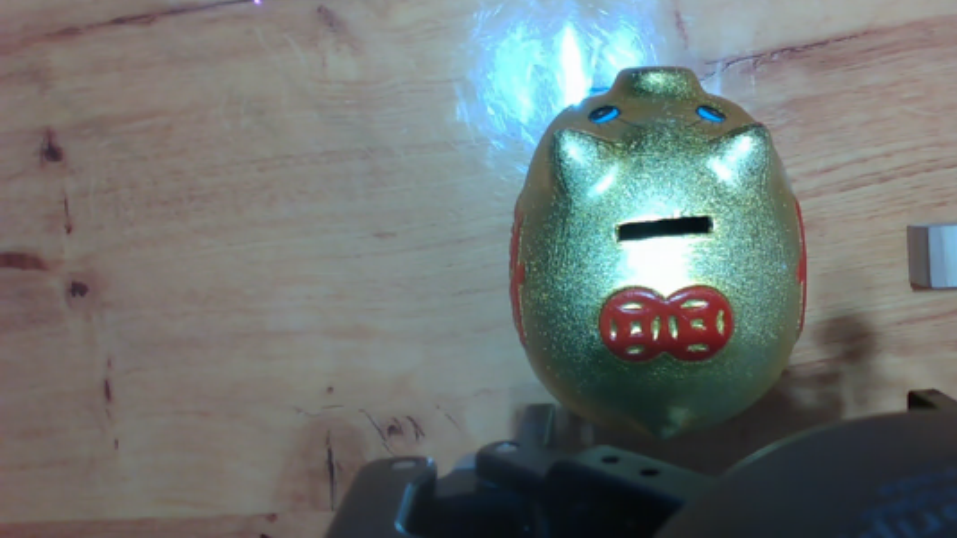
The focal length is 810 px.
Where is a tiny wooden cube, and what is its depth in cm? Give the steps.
Location: (945, 244)
Edge pixels: (946, 225), (950, 288)
Apparent size = sqrt((950 - 946)^2 + (288 - 225)^2) = 63 px
Actual size: about 3.0 cm
Distance = focal length * actual size / apparent size = 810 * 3.0 / 63 = 38.6 cm
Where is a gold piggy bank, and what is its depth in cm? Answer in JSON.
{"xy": [658, 239], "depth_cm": 30.8}
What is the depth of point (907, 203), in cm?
42.6
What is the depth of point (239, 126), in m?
0.43
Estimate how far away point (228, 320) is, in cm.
42.8
